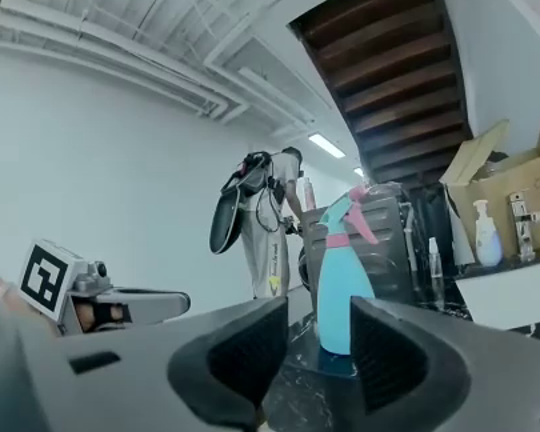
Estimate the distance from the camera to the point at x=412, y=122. The depth is 1.61 m.
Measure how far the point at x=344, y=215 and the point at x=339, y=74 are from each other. Around 1.93 m, point to point.
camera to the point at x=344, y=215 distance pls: It's 0.24 m away.
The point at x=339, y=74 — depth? Around 1.54 m.
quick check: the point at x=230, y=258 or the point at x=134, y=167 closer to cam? The point at x=134, y=167.
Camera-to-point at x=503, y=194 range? 0.31 m or so.
